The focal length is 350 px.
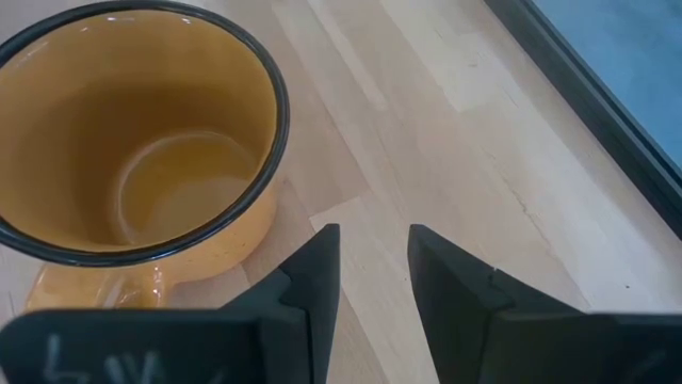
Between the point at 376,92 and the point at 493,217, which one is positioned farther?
the point at 376,92

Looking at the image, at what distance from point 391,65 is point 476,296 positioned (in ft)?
0.808

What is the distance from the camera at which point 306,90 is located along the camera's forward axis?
0.839 feet

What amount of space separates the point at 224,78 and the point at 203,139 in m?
0.062

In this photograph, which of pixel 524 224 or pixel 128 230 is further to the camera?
pixel 524 224

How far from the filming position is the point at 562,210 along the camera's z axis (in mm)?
245

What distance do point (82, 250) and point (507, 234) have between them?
0.757 ft

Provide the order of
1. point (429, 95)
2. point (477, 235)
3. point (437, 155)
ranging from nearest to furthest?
point (477, 235), point (437, 155), point (429, 95)

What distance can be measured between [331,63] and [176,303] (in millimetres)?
200

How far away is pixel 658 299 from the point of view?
8.97 inches

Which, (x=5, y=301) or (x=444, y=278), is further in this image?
(x=5, y=301)

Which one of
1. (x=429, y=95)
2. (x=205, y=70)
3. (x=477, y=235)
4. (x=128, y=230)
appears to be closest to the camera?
(x=205, y=70)

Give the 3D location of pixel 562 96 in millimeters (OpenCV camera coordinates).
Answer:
(187, -81, 288)

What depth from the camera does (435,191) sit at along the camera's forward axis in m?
0.237

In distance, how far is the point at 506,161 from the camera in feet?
0.837

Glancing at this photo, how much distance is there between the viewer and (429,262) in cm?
8.6

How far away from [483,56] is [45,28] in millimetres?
293

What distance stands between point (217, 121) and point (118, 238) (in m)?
0.086

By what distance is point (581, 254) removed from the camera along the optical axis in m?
0.233

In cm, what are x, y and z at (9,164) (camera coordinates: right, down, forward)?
(-12.0, -1.0, 12.4)

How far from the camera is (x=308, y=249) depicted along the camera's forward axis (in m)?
0.084

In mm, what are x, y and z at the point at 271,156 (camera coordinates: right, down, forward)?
(-24, -13, 121)

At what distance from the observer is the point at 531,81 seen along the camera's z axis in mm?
291
